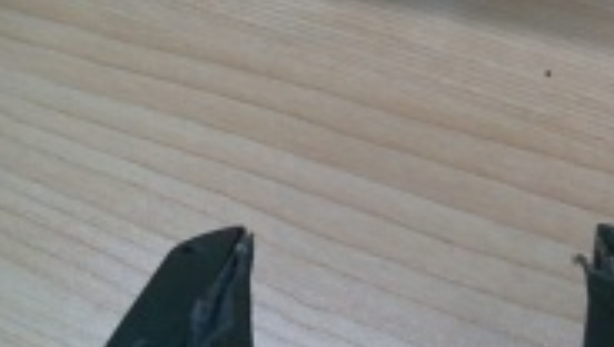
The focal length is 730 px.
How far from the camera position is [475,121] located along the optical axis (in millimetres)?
176

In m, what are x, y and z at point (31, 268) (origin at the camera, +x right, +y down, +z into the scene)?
(-0.064, 0.023, 0.173)

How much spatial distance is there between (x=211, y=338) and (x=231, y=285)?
0.010 m

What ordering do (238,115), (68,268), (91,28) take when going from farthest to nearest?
1. (91,28)
2. (238,115)
3. (68,268)

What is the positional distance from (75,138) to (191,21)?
0.166 ft

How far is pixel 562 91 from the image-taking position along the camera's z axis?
0.581 ft

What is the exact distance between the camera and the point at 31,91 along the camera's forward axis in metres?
0.215

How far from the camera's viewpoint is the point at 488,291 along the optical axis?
146 mm

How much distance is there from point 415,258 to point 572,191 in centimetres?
3.9

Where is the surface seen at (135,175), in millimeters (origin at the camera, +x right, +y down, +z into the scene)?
(-43, 1, 186)

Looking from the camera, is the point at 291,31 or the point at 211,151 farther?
the point at 291,31

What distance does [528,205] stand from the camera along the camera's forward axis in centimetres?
15.8

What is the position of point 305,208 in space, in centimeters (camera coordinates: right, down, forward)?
(0.0, 0.8, 16.9)

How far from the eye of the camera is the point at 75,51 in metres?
0.223

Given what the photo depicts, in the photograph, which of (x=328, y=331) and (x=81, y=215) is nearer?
(x=328, y=331)

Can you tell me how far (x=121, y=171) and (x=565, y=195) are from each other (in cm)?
10.9

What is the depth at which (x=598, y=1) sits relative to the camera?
196 millimetres

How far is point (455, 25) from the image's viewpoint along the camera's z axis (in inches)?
7.89

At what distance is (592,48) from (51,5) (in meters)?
0.165

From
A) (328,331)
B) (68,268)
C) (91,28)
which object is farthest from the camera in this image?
(91,28)

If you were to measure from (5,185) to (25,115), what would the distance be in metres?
0.025

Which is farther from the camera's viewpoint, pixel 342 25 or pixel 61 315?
pixel 342 25

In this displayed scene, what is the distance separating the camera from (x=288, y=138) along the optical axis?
0.605 ft
